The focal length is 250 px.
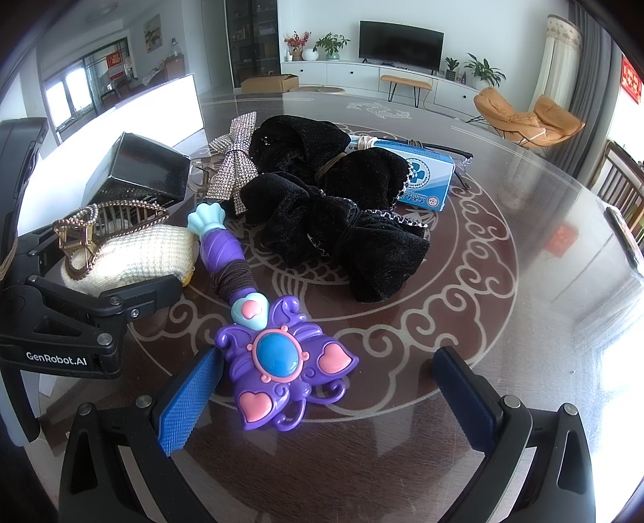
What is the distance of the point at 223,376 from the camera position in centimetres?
11.1

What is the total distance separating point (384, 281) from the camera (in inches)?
4.45

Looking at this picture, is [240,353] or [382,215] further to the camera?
[382,215]

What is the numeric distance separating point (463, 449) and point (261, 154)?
0.700ft

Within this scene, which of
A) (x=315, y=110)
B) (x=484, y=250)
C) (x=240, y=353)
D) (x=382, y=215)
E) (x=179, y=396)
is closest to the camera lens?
(x=179, y=396)

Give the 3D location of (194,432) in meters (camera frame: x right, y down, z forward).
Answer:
(-0.066, 0.078, 0.093)

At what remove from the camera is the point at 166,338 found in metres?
0.122

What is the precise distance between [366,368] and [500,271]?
0.125 metres

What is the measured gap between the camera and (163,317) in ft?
0.425

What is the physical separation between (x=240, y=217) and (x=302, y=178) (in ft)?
0.204

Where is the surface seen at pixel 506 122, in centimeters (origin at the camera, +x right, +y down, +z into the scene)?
(124.6, -106.2, 111.6)

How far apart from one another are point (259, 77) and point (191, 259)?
3.190 m

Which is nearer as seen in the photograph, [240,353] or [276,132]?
[240,353]

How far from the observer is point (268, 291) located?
0.142 meters

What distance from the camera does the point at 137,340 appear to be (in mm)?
119

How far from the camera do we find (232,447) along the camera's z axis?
0.298 ft

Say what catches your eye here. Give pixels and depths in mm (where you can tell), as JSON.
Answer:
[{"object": "glass tabletop", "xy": [503, 322]}, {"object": "purple toy wand", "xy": [282, 358], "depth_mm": 93}, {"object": "rhinestone bow", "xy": [236, 161], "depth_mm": 147}, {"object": "white panel", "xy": [121, 125]}, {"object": "knit", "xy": [137, 258], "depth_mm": 107}, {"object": "blue carton", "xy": [427, 181], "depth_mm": 165}]

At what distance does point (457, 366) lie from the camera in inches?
3.54
